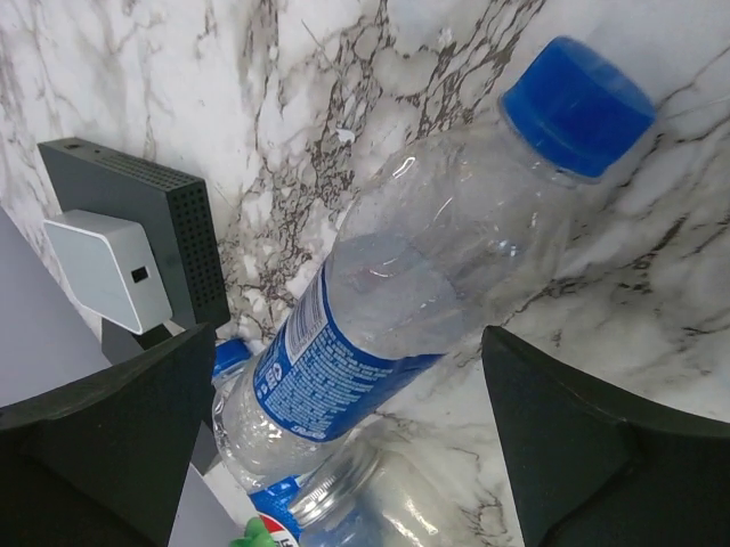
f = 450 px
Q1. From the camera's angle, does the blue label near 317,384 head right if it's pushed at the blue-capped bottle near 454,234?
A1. Yes.

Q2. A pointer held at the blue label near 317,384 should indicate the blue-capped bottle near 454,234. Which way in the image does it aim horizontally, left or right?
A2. Right.

